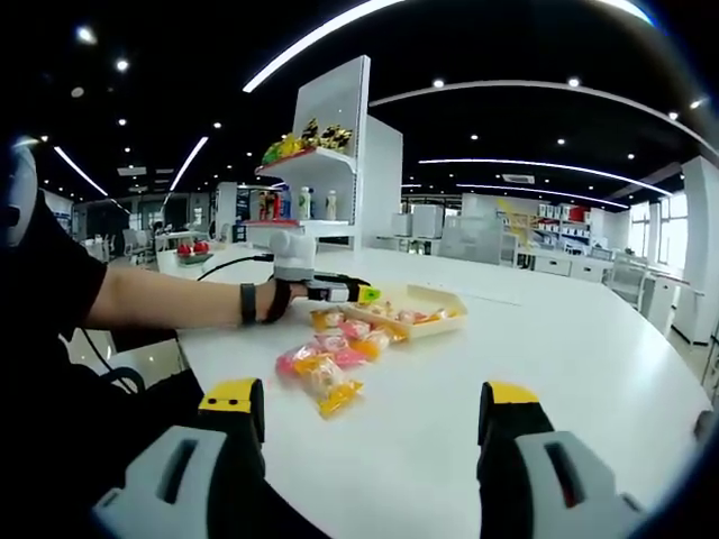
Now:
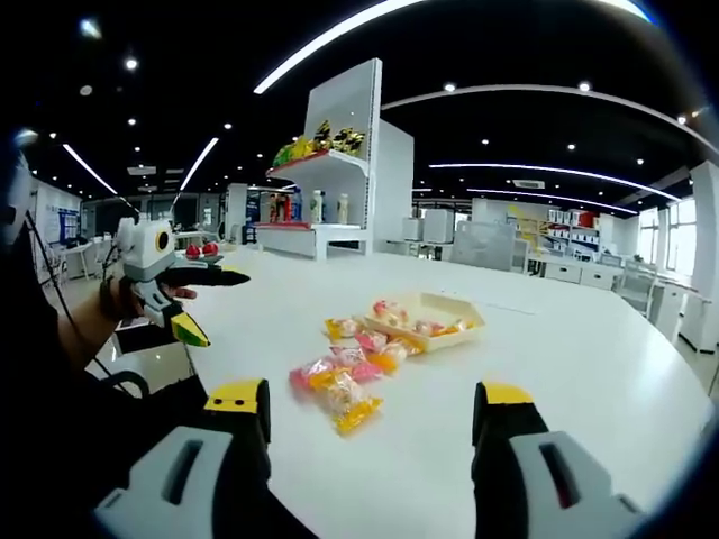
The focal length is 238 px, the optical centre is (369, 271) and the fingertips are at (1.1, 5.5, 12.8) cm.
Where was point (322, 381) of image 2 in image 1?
[306, 365]
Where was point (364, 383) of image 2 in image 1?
[347, 368]
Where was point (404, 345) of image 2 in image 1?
[387, 332]
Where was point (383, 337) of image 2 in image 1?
[366, 325]
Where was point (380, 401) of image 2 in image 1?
[361, 384]
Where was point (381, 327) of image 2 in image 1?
[364, 316]
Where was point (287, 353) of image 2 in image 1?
[275, 344]
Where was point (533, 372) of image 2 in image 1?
[519, 359]
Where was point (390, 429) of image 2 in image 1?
[374, 414]
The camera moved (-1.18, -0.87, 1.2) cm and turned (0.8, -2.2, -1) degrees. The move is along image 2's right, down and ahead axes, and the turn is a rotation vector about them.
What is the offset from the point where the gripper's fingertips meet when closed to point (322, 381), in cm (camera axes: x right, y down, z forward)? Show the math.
In image 1: (306, 365)
Lens distortion: too large to triangulate
Depth ≈ 21.4 cm
Right of the camera ≈ -4.6 cm
Down from the camera ≈ 10.9 cm
From the fingertips = (right, down, depth) - fingertips = (-4.6, 10.9, 21.4) - (1.1, 5.5, 12.8) = (-5.7, 5.4, 8.6) cm
Between the fingers? no
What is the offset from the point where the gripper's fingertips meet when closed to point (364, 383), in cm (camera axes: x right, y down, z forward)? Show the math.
In image 1: (347, 368)
Lens distortion: too large to triangulate
Depth ≈ 25.0 cm
Right of the camera ≈ -0.6 cm
Down from the camera ≈ 12.8 cm
From the fingertips = (right, down, depth) - fingertips = (-0.6, 12.8, 25.0) - (1.1, 5.5, 12.8) = (-1.7, 7.3, 12.2) cm
Between the fingers? no
